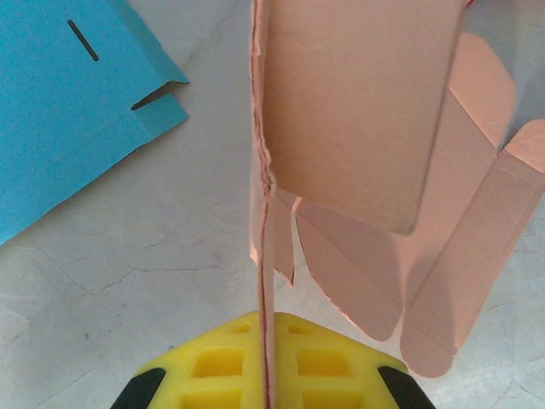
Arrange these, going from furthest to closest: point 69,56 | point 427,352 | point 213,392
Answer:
point 69,56 > point 427,352 > point 213,392

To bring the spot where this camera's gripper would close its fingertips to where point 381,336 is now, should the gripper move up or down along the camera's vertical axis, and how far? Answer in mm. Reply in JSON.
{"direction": "down", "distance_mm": 52}

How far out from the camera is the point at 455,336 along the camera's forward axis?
0.221 meters

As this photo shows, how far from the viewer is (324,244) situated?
0.232m

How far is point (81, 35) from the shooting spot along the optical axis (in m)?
0.244

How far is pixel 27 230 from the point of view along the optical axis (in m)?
0.247

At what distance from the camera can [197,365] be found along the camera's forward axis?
6.9 cm

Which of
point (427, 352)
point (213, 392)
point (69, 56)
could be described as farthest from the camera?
point (69, 56)

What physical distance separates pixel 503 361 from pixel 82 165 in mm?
316

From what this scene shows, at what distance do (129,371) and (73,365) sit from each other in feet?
0.131

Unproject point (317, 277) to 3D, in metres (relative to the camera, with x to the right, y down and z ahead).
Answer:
(0.034, 0.049, 0.230)

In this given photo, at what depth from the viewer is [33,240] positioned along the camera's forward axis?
0.805 ft

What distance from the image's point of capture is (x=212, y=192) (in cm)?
24.7

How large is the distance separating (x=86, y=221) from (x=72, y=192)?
2.3 cm

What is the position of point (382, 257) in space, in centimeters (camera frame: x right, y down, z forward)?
(8.0, 3.6, 23.1)

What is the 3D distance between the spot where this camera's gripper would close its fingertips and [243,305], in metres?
0.143

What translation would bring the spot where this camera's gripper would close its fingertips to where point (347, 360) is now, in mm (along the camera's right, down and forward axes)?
(15, -3, -25)

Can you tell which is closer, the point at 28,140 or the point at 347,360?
the point at 347,360

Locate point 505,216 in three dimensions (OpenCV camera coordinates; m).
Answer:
(0.168, 0.007, 0.234)

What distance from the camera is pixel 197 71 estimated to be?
266mm

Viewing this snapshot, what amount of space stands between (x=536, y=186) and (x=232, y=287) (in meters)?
0.228

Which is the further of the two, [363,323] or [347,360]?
[363,323]

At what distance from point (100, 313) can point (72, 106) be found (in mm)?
149

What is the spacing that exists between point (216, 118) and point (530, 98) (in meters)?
0.239

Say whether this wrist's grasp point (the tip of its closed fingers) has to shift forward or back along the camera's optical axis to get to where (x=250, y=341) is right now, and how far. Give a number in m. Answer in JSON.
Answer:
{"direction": "back", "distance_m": 0.019}

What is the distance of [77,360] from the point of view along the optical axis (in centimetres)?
22.8
